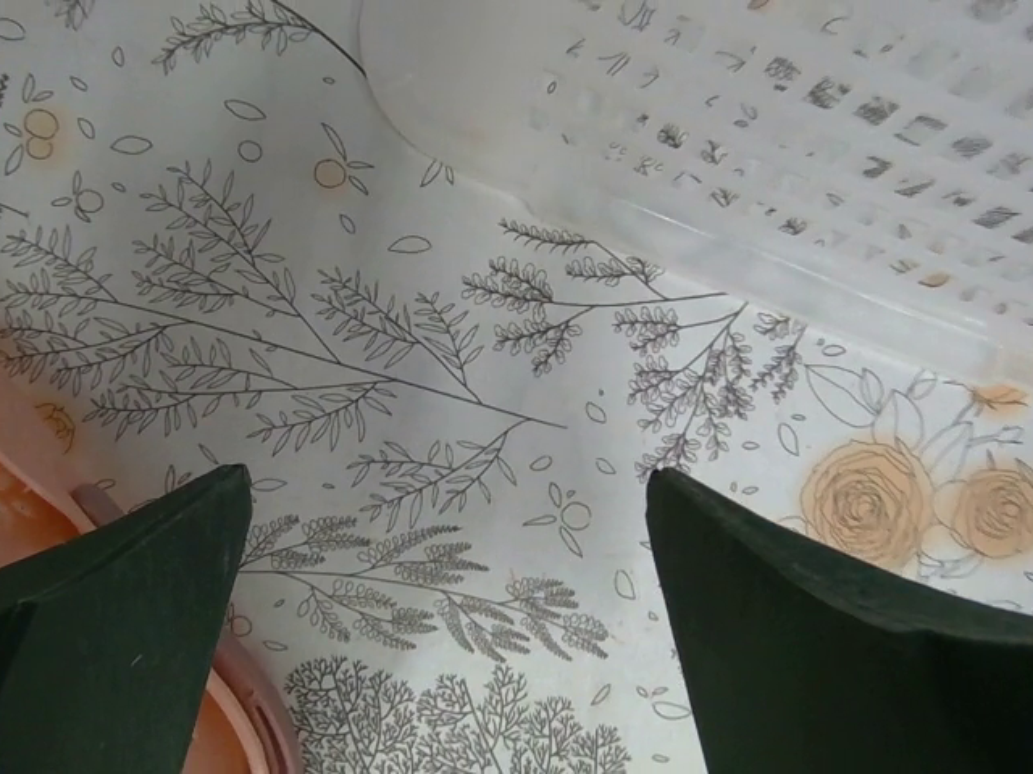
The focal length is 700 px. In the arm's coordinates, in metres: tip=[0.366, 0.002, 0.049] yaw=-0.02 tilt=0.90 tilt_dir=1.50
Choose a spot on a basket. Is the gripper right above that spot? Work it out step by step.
Basket: pixel (857, 153)
Going straight down, the gripper lands at: (442, 465)
Error right in the picture ~ 0.088 m
Error up in the picture ~ 0.071 m
Picture right, in the arm's axes = (cos(yaw), sin(yaw)) = (cos(-0.02), sin(-0.02)) = (1.000, -0.020)
Picture up, in the arm's axes = (-sin(yaw), cos(yaw)) = (0.020, 1.000)
Move = error right * picture right + error up * picture up = 0.088 * (1.000, -0.020) + 0.071 * (0.020, 1.000) = (0.089, 0.069) m
Target = tip + move = (0.366, 0.002) + (0.089, 0.069) = (0.455, 0.071) m
Distance to move = sqrt(0.089**2 + 0.069**2) = 0.113 m
Lined up (within 0.02 m)? 0.113 >= 0.02, so no
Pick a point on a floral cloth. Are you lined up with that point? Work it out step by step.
Floral cloth: pixel (278, 305)
Going straight down, the gripper lands at: (442, 465)
Error right in the picture ~ -0.045 m
Error up in the picture ~ 0.043 m
Picture right, in the arm's axes = (cos(yaw), sin(yaw)) = (cos(-0.02), sin(-0.02)) = (1.000, -0.020)
Picture up, in the arm's axes = (-sin(yaw), cos(yaw)) = (0.020, 1.000)
Move = error right * picture right + error up * picture up = -0.045 * (1.000, -0.020) + 0.043 * (0.020, 1.000) = (-0.044, 0.044) m
Target = tip + move = (0.366, 0.002) + (-0.044, 0.044) = (0.322, 0.046) m
Distance to move = sqrt((-0.044)**2 + 0.044**2) = 0.062 m
Lined up (within 0.02 m)? 0.062 >= 0.02, so no
